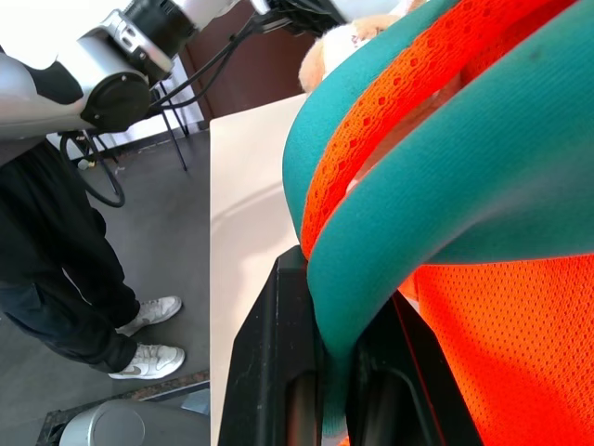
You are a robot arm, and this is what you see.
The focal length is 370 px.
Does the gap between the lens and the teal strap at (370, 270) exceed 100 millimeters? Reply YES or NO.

NO

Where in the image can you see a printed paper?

I can't spot any printed paper.

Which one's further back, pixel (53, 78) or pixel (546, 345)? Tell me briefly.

Pixel (53, 78), by depth.

